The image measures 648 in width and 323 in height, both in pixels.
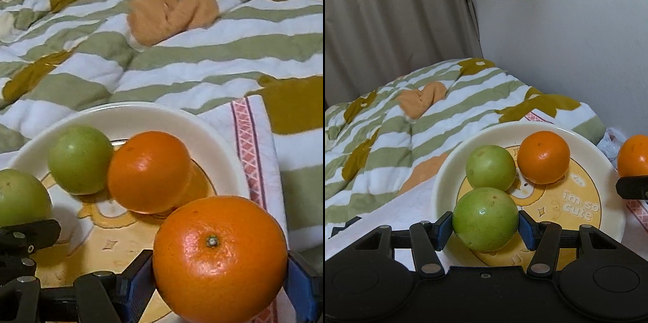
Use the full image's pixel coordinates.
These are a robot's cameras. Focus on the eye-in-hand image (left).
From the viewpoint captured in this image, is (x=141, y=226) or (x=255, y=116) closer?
(x=141, y=226)

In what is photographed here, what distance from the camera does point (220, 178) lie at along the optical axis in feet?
0.805

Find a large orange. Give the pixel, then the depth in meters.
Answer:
(220, 261), 0.113 meters

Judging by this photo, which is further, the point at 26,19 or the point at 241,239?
the point at 26,19

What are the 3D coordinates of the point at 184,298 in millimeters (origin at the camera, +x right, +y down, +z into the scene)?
(7, 48, 116)

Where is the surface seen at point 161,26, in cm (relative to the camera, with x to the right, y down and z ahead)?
(-0.7, -30.8, 76.1)

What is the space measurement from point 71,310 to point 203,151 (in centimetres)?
18.5

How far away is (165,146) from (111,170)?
0.137ft

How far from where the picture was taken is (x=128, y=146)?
0.238 m

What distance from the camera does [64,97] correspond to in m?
0.624

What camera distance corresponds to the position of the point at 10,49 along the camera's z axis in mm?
875

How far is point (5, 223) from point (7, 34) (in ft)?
3.086

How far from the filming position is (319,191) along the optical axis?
1.251ft

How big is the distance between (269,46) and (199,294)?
0.645 meters

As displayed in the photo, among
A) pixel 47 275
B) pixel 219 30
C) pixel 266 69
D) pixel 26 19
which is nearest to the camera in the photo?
pixel 47 275

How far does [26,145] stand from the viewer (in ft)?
0.936

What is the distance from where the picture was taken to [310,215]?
388 millimetres

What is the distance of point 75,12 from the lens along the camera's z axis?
0.936 m

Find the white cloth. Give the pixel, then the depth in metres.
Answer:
(262, 129), 0.295 metres
